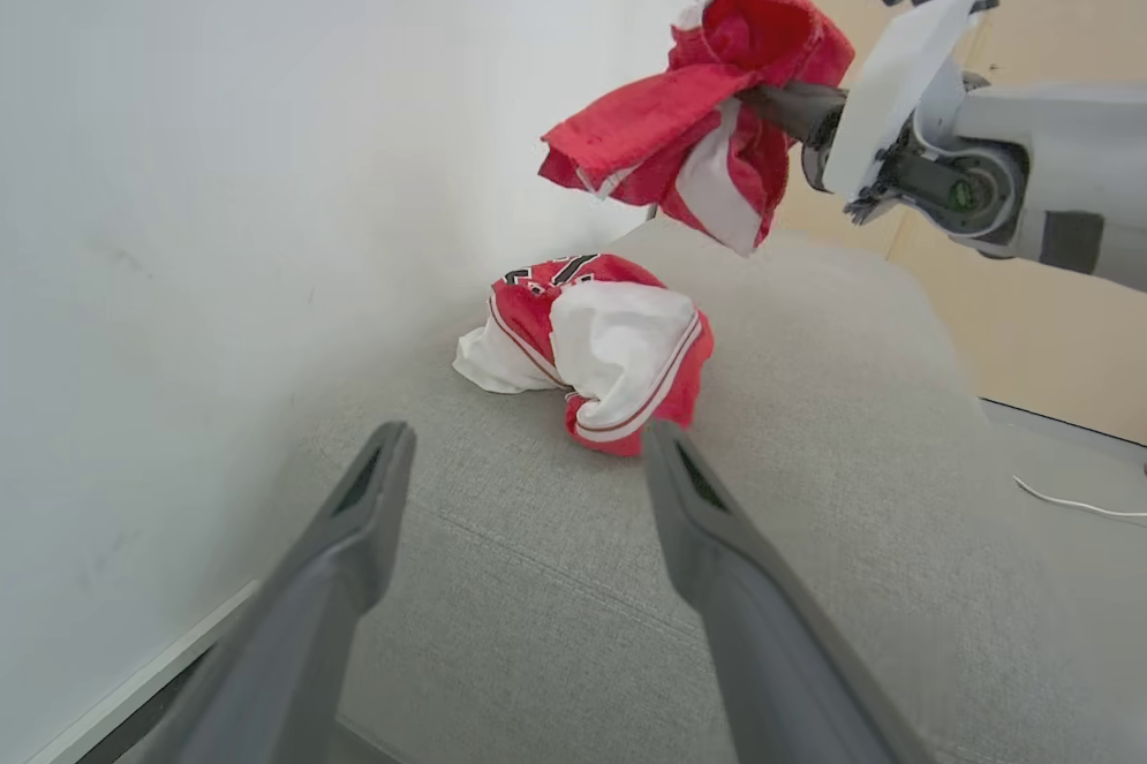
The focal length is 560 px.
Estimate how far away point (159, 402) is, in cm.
42.8
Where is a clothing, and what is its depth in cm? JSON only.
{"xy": [591, 334], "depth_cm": 35.3}
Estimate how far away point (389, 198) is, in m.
0.59
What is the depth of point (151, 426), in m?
0.43
